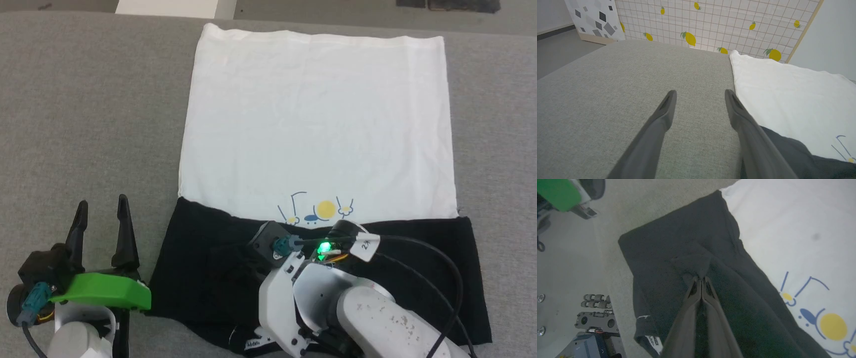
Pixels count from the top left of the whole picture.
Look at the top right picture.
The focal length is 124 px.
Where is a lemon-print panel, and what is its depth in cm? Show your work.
Position in the image: (724, 25)
Edges: (625, 31), (803, 31)
Apparent span = 803 - 625 = 178 px
Physical span ≈ 114.6 cm
Distance from the camera = focal length · physical span / apparent span = 124 · 114.6 / 178 = 79.8 cm
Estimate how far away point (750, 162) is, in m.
0.062
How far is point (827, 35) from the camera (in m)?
0.740
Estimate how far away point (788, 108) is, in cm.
20.6
